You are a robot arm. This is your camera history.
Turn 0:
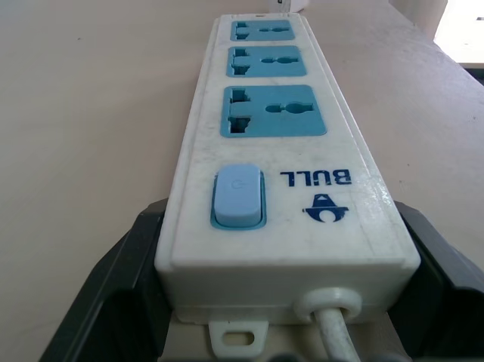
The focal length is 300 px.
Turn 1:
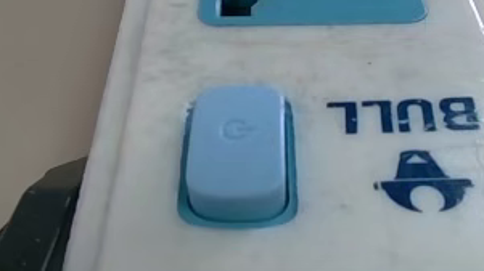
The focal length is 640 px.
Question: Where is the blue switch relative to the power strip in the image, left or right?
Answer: Left

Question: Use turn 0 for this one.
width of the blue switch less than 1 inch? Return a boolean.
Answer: True

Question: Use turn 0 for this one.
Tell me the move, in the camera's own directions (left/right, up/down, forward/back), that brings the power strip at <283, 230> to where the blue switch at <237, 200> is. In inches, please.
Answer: Left 0.4 inches; up 0.3 inches; forward 0.1 inches

